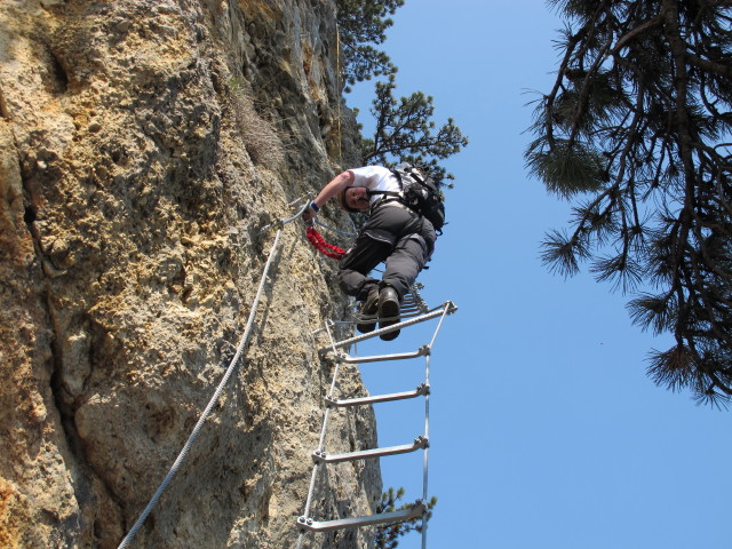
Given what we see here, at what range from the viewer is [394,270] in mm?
5453

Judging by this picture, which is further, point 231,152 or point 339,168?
point 339,168

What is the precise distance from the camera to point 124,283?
384 cm

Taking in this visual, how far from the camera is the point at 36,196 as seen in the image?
12.1 feet

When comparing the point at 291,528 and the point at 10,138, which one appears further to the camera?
the point at 291,528

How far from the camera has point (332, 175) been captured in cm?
745

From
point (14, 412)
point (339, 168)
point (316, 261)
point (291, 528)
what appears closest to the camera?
point (14, 412)

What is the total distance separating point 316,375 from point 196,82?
6.84 feet

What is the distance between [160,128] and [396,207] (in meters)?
2.09

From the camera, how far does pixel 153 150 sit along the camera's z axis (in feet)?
13.8

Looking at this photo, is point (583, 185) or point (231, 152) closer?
point (231, 152)

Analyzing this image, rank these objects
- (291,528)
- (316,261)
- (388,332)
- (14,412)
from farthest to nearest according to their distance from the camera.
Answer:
(316,261) → (388,332) → (291,528) → (14,412)

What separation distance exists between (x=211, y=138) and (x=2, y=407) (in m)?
1.96

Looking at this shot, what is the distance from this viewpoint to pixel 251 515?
165 inches

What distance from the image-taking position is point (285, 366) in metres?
4.98

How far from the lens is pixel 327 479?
495 centimetres

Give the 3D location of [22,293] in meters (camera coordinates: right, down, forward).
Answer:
(-1.51, 0.08, 3.50)

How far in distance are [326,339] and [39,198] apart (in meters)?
2.70

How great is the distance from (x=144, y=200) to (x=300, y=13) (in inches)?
188

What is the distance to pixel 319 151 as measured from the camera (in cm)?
744

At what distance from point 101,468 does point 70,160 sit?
146 centimetres

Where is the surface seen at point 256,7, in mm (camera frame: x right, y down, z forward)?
(-987, -2413, 7195)

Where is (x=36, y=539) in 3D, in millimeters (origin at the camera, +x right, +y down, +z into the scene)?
(-1282, 1029, 3094)
